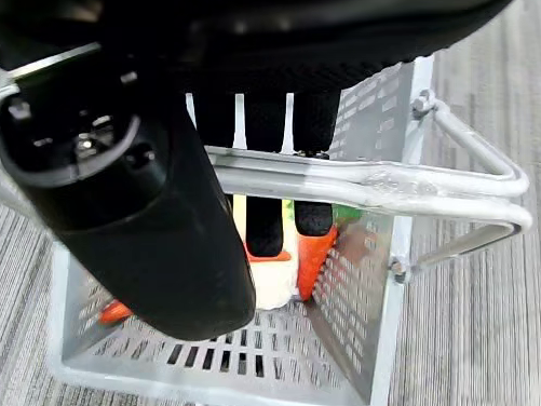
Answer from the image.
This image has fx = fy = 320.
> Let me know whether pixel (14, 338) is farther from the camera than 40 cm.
yes
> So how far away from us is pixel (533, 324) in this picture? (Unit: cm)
approximately 62.4 cm
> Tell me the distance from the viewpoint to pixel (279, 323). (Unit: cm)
approximately 41.0 cm
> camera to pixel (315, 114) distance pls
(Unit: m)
approximately 0.114 m
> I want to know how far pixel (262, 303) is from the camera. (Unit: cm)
approximately 44.0 cm
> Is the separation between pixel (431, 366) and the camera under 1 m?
yes
